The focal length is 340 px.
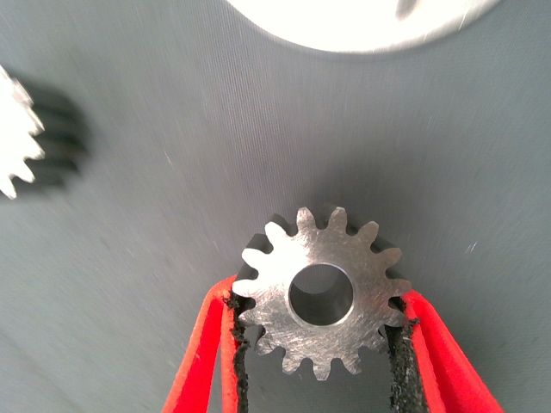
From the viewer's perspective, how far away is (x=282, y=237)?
0.08 metres

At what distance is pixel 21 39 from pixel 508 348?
0.21 m

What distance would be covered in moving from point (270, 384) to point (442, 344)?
0.258ft

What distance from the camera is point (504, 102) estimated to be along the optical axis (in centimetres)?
11.6

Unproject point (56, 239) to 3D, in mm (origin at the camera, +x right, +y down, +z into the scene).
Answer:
(-85, 11, 125)

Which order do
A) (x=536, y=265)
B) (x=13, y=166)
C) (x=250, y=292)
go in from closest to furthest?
(x=250, y=292) < (x=13, y=166) < (x=536, y=265)

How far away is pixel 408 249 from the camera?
0.397 feet

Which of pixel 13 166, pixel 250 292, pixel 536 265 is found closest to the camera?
pixel 250 292

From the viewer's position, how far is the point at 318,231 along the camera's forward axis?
7.7 cm

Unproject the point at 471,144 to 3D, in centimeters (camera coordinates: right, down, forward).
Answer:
(6.7, -2.3, 11.7)

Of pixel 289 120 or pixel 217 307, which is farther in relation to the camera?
pixel 289 120

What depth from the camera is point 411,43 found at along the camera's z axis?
0.365ft

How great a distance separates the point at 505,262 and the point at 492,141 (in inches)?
1.73

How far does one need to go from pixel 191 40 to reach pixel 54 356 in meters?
0.13

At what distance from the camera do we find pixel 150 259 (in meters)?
0.12

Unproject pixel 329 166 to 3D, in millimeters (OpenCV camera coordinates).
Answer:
(17, -15, 120)

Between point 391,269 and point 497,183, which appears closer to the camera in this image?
point 391,269

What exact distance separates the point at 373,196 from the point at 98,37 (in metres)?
0.11

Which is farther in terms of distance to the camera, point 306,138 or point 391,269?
point 306,138

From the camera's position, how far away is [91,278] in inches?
4.93

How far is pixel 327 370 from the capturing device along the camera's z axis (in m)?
0.08

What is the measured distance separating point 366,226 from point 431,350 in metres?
0.03

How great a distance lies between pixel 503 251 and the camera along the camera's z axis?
12.0 centimetres
